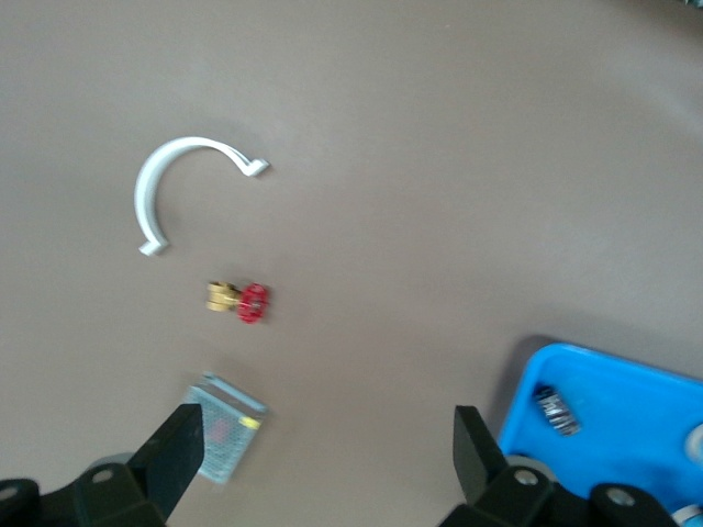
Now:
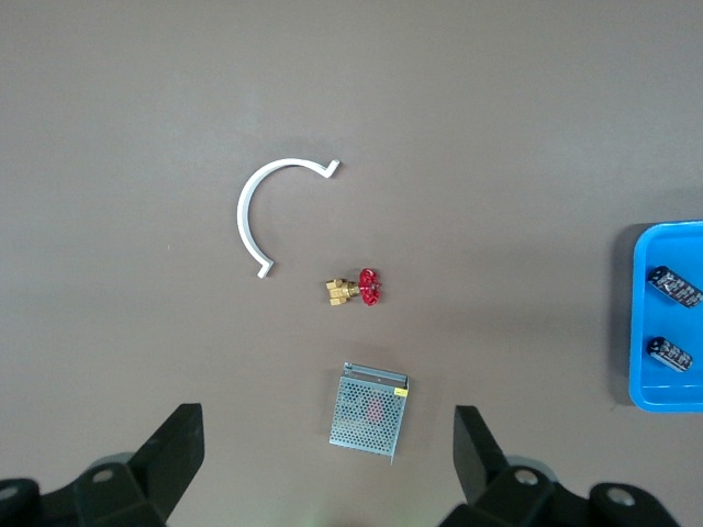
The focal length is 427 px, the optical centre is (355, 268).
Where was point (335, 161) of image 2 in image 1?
[262, 161]
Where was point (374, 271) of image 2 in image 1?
[265, 289]
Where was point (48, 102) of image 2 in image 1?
out of view
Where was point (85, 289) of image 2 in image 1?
out of view
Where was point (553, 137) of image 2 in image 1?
[490, 219]
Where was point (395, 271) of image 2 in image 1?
[288, 297]
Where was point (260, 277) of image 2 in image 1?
[144, 253]
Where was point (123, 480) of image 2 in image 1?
on the gripper
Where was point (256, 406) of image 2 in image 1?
[99, 385]
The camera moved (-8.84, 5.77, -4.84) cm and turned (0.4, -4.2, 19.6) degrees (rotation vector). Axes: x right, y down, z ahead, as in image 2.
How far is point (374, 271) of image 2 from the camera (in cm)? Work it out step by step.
In image 1: (265, 289)
Lens distortion: small
With the camera's turn undone = (265, 289) rotated by (-0.4, 4.2, -19.6) degrees = (309, 315)
Parallax in x = 309 − 374 = -65 px
Pixels from centre = 309 − 355 = -46 px
Depth = (focal length × move right − pixels from centre × move ahead) ÷ parallax = (427 × (-8.84) − (-46) × (-4.84)) ÷ (-65) = (-3774.68 − 222.64) ÷ (-65) = -3997.32 ÷ (-65) = 61.5 cm
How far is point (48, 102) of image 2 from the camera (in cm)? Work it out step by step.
In image 1: out of view, so can't triangulate
Depth by eye ≈ 62.7 cm
